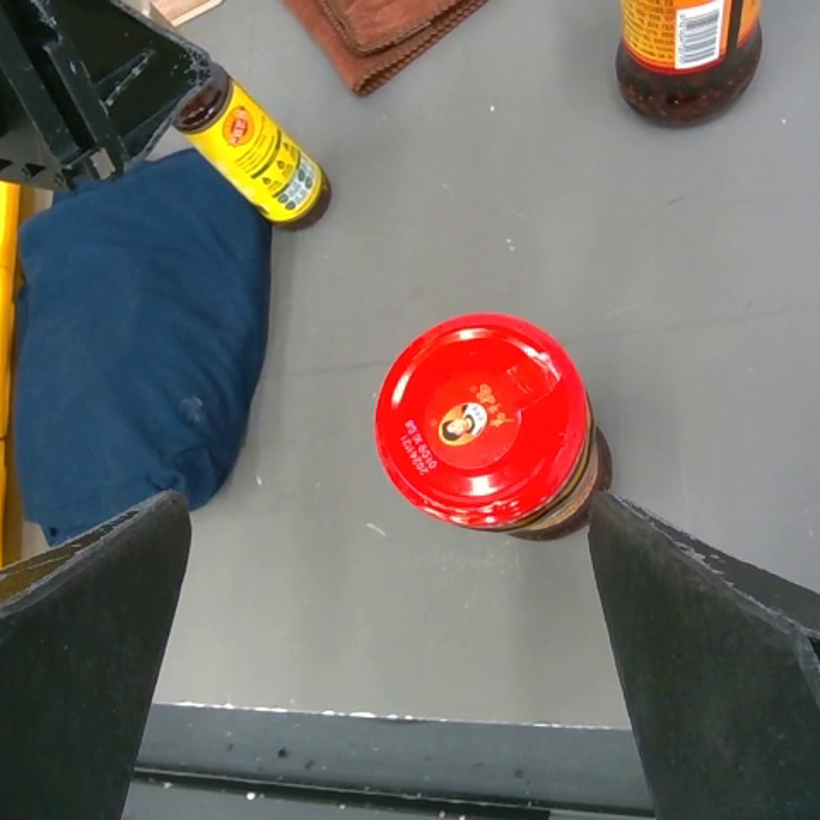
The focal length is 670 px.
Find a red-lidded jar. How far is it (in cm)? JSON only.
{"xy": [491, 439], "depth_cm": 19.8}
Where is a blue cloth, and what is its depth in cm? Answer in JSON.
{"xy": [144, 294], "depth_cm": 38.8}
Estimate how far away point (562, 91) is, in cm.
36.5
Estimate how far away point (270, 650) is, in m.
0.358
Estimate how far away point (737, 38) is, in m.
0.287
